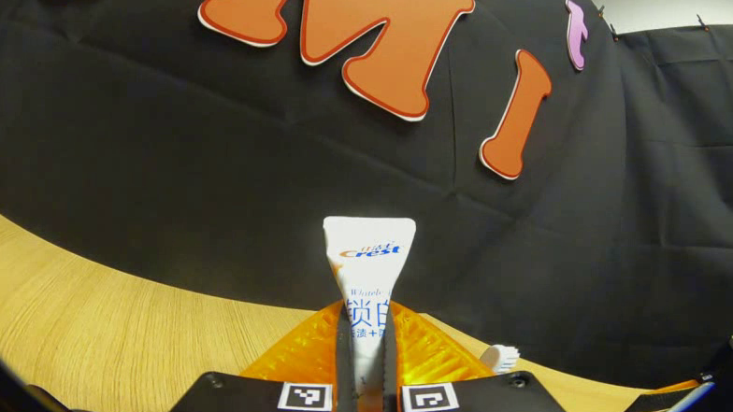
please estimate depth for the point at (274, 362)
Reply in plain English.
The estimated depth of the point at (274, 362) from the camera is 89 mm.
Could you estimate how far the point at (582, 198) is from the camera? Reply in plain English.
Relative to the camera, the point at (582, 198) sits at a depth of 733 mm.
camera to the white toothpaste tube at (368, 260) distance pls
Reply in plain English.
The depth of the white toothpaste tube at (368, 260) is 142 mm.
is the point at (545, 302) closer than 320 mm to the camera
No.
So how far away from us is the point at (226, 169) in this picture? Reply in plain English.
The point at (226, 169) appears at a camera distance of 344 mm.
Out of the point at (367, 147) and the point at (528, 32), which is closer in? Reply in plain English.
Between the point at (367, 147) and the point at (528, 32), the lens is nearest to the point at (367, 147).
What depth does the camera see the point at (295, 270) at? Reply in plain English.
The picture puts the point at (295, 270) at a depth of 454 mm.
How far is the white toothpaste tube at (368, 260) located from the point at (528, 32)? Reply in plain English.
The real-world distance between the white toothpaste tube at (368, 260) and the point at (528, 32) is approximately 703 mm.
